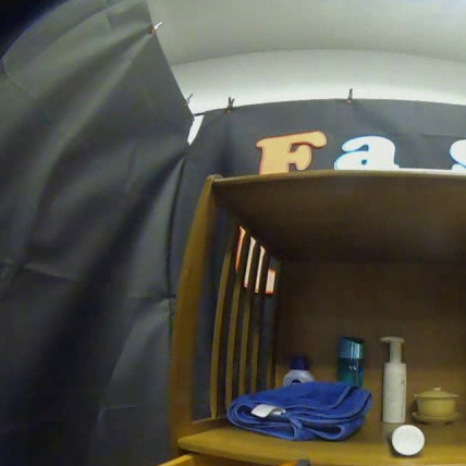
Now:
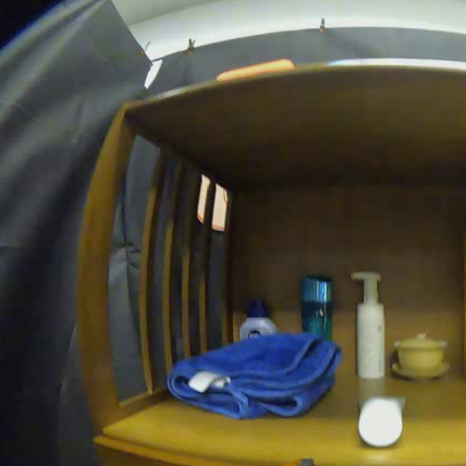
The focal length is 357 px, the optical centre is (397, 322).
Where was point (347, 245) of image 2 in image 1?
[377, 313]
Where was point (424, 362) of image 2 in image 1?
[439, 409]
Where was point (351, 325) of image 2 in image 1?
[378, 379]
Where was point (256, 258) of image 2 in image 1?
[300, 320]
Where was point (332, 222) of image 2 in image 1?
[365, 290]
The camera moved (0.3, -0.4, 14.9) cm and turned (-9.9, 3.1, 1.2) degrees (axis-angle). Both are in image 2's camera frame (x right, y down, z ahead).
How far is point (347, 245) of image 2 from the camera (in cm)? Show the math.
Match in image 1: (377, 313)
Lens distortion: too large to triangulate
Estimated depth ≈ 68.2 cm
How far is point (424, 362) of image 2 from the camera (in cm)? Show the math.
Match in image 1: (439, 409)
Lens distortion: too large to triangulate
Estimated depth ≈ 59.6 cm
